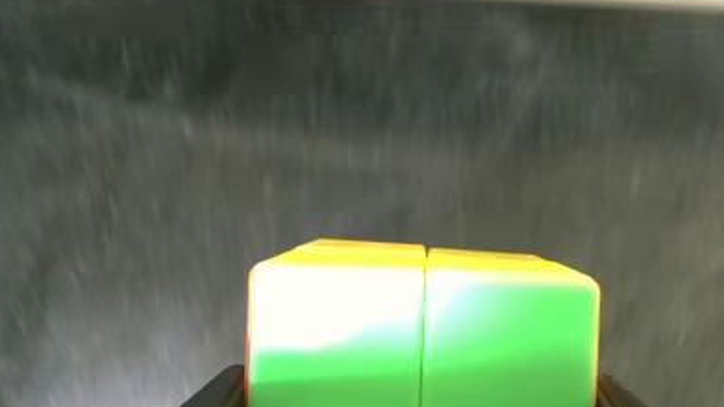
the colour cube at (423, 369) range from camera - 8.4 centimetres
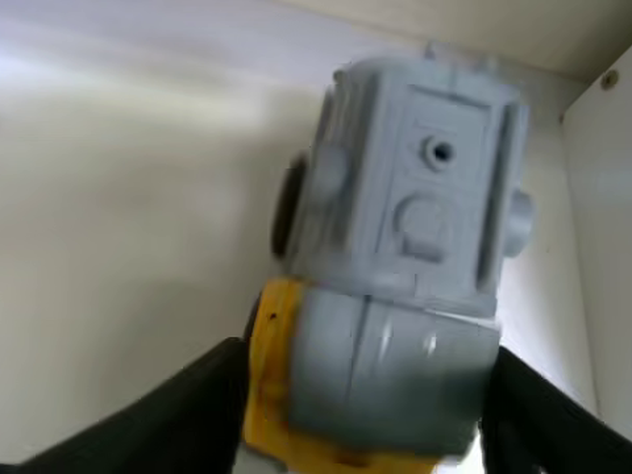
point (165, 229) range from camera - 15.5 centimetres
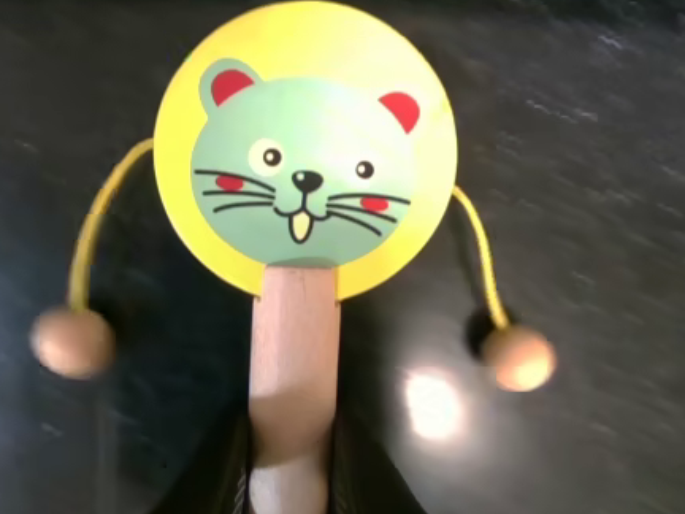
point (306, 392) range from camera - 8.6 centimetres
